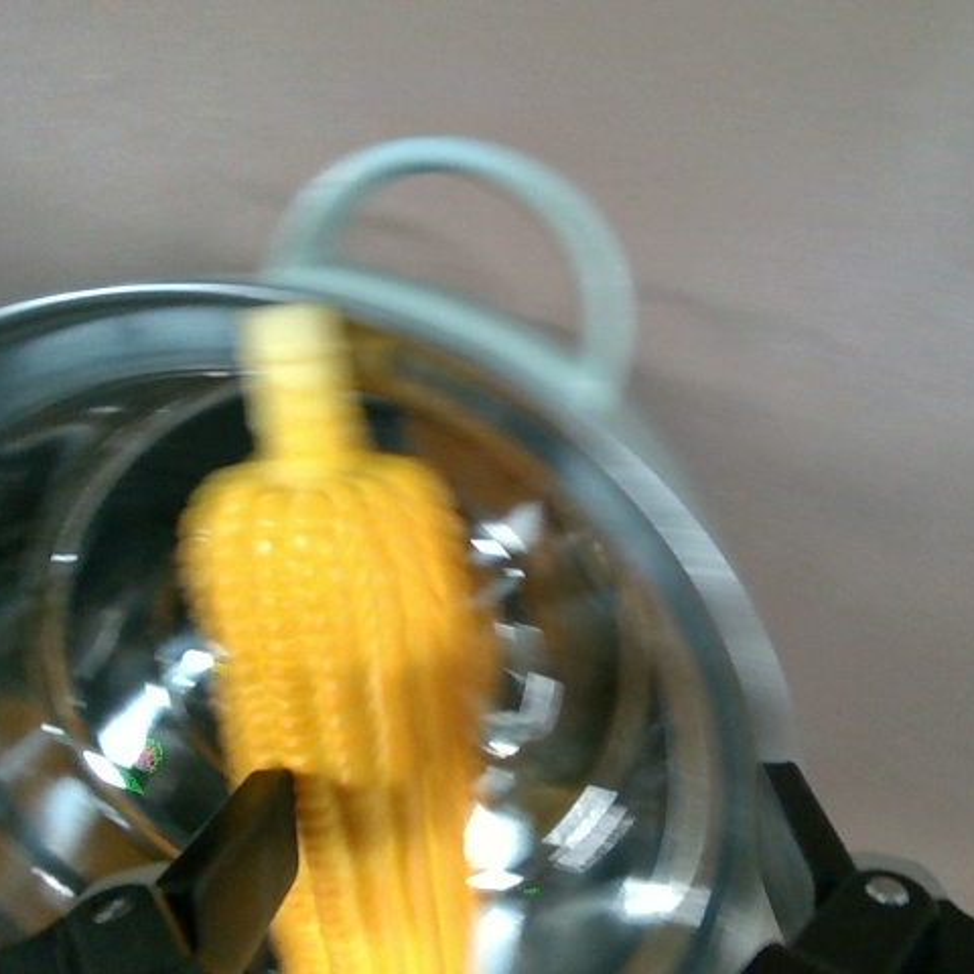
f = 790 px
Question: The pot at [707, 609] — how far ahead of the fingertips along the approach axis in inches?
Answer: 0.4 inches.

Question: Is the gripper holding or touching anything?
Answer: The gripper's jaws are open and don't appear to be holding anything, though one jaw overlaps the yellow corn in view.

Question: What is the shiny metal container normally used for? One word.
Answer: Cooking

Question: Relative to the gripper, where exactly is the corn at [345, 609]: left/right, above/below, ahead/behind in inches?
Answer: 1.3 inches to the left / 1.5 inches up / 0.4 inches back.

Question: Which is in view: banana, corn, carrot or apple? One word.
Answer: Corn

Question: Does the pot at [707, 609] lie left or right of the jaws?
Answer: Right.

